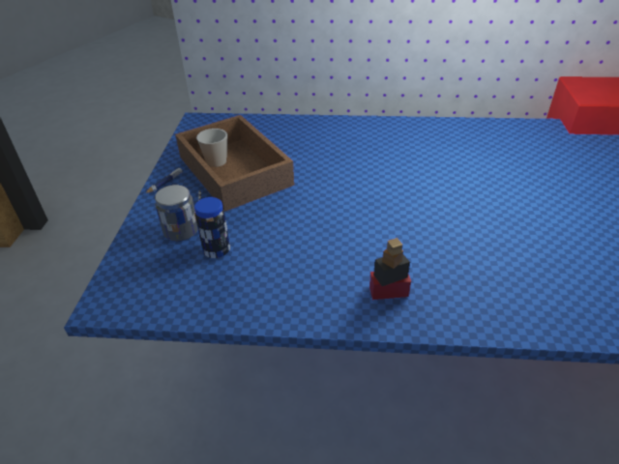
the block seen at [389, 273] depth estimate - 96.1 cm.
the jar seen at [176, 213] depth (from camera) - 110.4 cm.
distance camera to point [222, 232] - 107.6 cm.
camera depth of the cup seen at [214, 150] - 134.7 cm.
